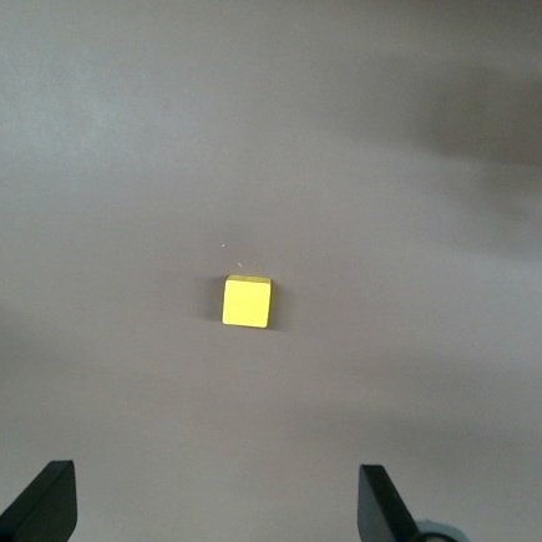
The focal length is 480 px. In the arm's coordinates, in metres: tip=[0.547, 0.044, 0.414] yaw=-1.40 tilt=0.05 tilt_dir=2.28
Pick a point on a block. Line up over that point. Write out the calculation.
Block: at (247, 303)
Where the gripper would land: (256, 307)
Error right in the image ≈ -0.010 m
Error up in the image ≈ 0.004 m
Image right, in the arm's axes = (cos(yaw), sin(yaw)) = (cos(-1.40), sin(-1.40)) = (0.170, -0.985)
Image up, in the arm's axes = (-sin(yaw), cos(yaw)) = (0.985, 0.170)
Move = error right * image right + error up * image up = -0.010 * (0.170, -0.985) + 0.004 * (0.985, 0.170) = (0.002, 0.011) m
New position = tip + move = (0.547, 0.044) + (0.002, 0.011) = (0.549, 0.055) m
Distance to move = sqrt(0.002^2 + 0.011^2) = 0.011 m
Lined up before the move (within 0.02 m)? 0.011 < 0.02, so yes
